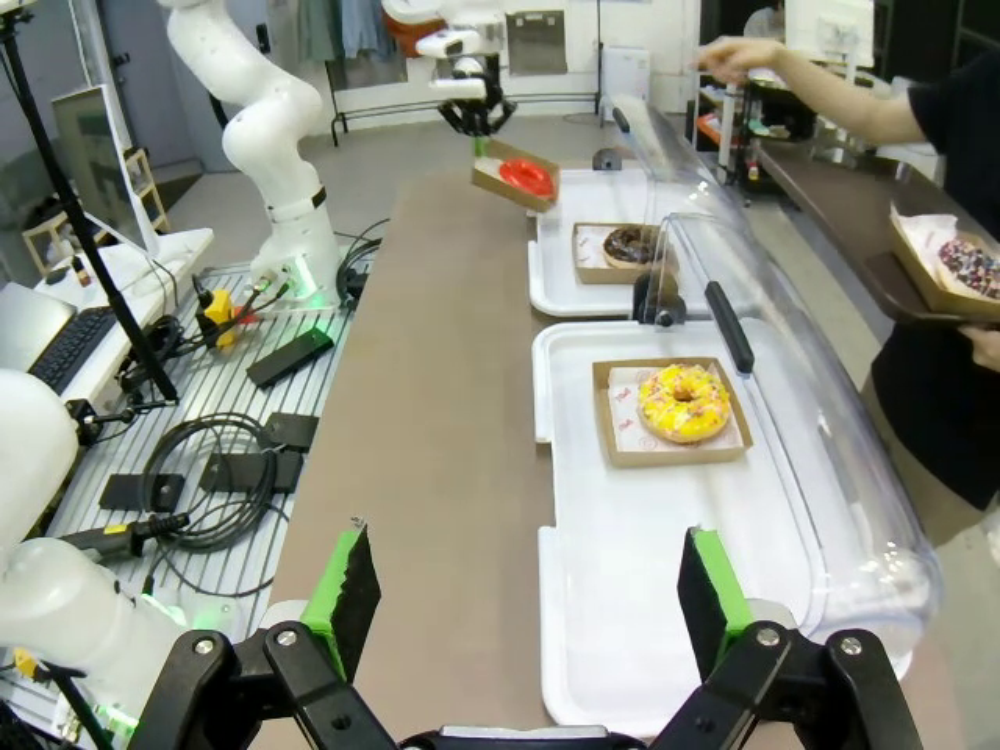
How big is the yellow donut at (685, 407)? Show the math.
True size ≈ 9.4 cm
Opposite edges: (639, 403), (730, 403)
Apparent size = 730 − 639 = 91 px
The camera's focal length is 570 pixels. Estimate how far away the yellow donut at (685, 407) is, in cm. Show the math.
Distance = focal length × true size / apparent size = 570 × 9.4 / 91 = 58.9 cm
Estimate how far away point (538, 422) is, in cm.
55.2
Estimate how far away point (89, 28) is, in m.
2.688
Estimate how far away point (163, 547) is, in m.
0.646
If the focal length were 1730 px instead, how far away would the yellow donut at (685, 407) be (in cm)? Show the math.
Distance = focal length × true size / apparent size = 1730 × 9.4 / 91 = 178.7 cm
